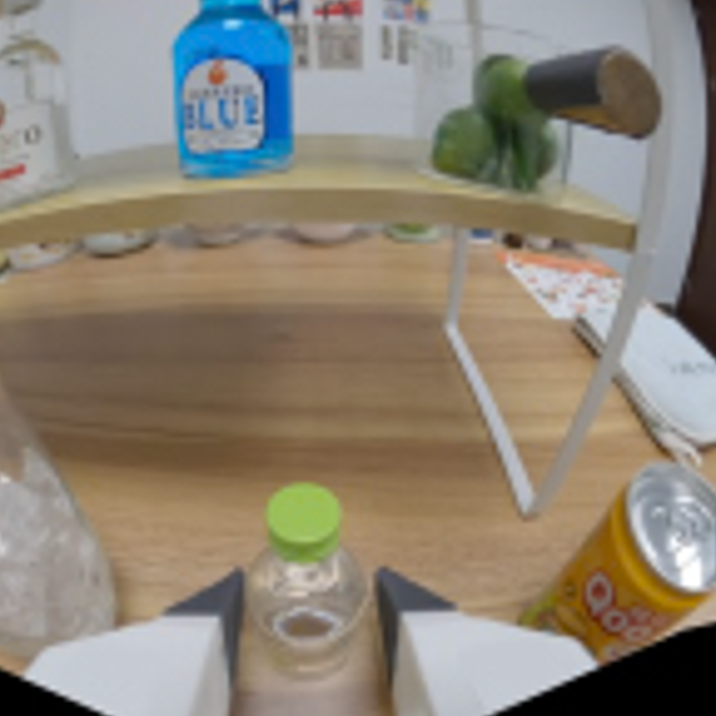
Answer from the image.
How far back from the lens is the point at (42, 395)?
[A] 39.6 cm
[B] 26.4 cm
B

Judging from the image, how far is the point at (7, 574) from the point at (256, 514)?
[A] 6.4 cm
[B] 3.0 cm
[C] 13.6 cm
[D] 28.8 cm
C

how far apart the point at (544, 385) and the point at (17, 77)
[A] 36.6 cm
[B] 8.7 cm
[C] 4.2 cm
[D] 17.8 cm
A

I'd like the distance from the camera to the point at (67, 385).
[A] 47.6 cm
[B] 16.2 cm
[C] 27.7 cm
[D] 81.6 cm
C

Estimate the distance from the camera to the point at (534, 126).
[A] 11.0 cm
[B] 5.8 cm
A

In this picture, how far from the camera is the point at (7, 574)?
[A] 2.0 cm
[B] 7.8 cm
[C] 3.9 cm
B

